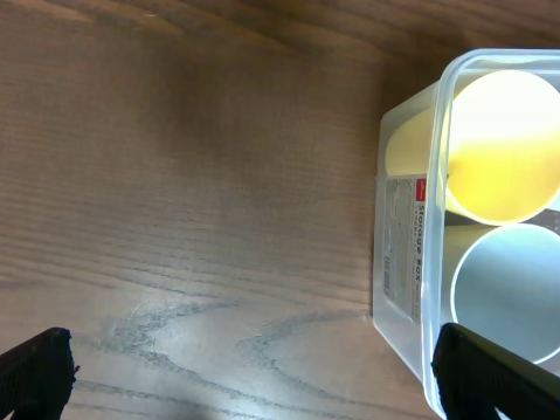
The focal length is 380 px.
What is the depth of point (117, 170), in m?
0.261
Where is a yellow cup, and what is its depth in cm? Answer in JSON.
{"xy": [512, 132], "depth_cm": 21.7}
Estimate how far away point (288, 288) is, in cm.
27.8
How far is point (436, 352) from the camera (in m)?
0.095
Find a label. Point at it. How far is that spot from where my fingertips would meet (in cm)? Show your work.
Where the fingertips would meet: at (242, 346), depth ≈ 9.5 cm
Label: at (402, 205), depth ≈ 22.5 cm
Ahead = object depth − fingertip depth = 22.5 − 9.5 = 13.0 cm
Right of the fingertips ≈ 9.4 cm
Down from the fingertips ≈ -3.8 cm
Total distance = √(ahead² + right² + down²) = √(13.0² + 9.4² + (-3.8)²) = 16.5 cm
